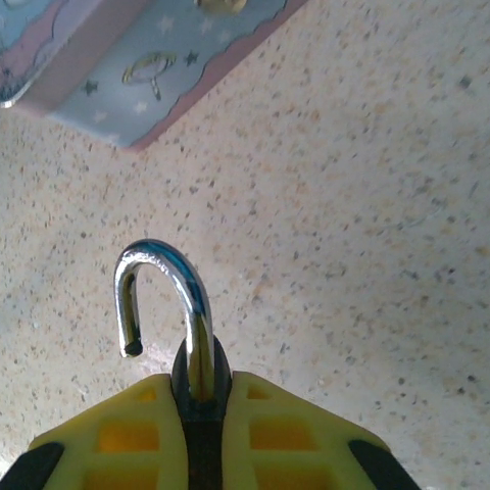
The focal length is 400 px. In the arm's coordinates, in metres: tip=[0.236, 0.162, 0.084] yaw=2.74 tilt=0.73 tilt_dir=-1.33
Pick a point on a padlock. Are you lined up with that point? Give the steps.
Padlock: at (199, 370)
Going straight down, the gripper lands at: (293, 352)
Offset right in the picture ≈ 0.006 m (measured parallel to the ground, though from here the point appears left of the landing spot)
Offset up in the picture ≈ 0.009 m (measured parallel to the ground, though from here the point appears below the landing spot)
Picture right, in the arm's axes = (cos(yaw), sin(yaw)) = (cos(2.74), sin(2.74)) = (-0.920, 0.391)
Picture up, in the arm's axes = (-sin(yaw), cos(yaw)) = (-0.391, -0.920)
Move = offset right × picture right + offset up × picture up = 0.006 × (-0.920, 0.391) + 0.009 × (-0.391, -0.920) = (-0.009, -0.006) m
Goal = tip + move = (0.236, 0.162) + (-0.009, -0.006) = (0.227, 0.156) m
Length of the move = √((-0.009)² + (-0.006)²) = 0.011 m
Lined up (within 0.02 m)? 0.011 < 0.02, so yes
